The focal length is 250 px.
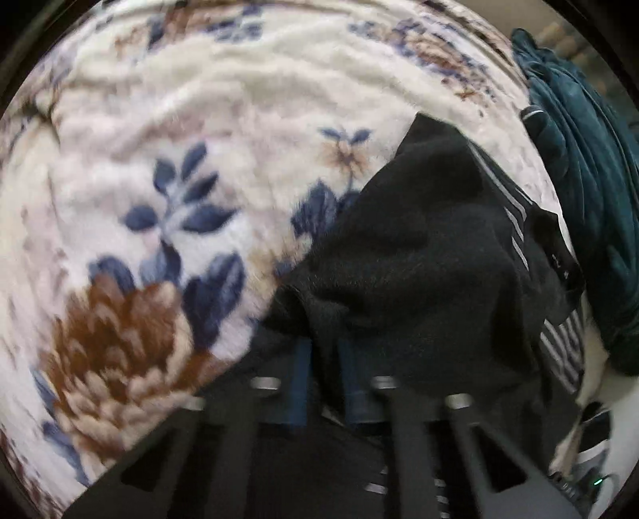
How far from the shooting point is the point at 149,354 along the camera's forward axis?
10.3 cm

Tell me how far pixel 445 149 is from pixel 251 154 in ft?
0.426

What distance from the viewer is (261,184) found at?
5.16 inches

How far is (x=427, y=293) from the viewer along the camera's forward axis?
12.4 centimetres

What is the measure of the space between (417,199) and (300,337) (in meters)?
0.105

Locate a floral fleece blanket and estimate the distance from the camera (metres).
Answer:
[200,131], 0.124 metres

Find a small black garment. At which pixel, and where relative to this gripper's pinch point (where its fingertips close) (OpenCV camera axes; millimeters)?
[423,247], offset (58, -48, -1)

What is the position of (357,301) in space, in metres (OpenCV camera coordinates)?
(0.017, 0.015, 0.120)

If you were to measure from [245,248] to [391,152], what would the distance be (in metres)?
0.124

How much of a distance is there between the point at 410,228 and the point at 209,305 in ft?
0.384

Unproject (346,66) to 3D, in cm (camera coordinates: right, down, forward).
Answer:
(2.1, -18.3, 16.3)

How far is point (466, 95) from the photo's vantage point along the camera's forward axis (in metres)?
0.204

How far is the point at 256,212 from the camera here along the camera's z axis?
129mm

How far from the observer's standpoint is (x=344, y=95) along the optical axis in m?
0.157

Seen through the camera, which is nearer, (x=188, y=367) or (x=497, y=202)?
(x=188, y=367)

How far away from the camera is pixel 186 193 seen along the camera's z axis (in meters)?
0.119

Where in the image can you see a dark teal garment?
(591, 191)

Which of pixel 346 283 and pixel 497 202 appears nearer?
pixel 346 283

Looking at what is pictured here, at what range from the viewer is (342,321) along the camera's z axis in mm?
117
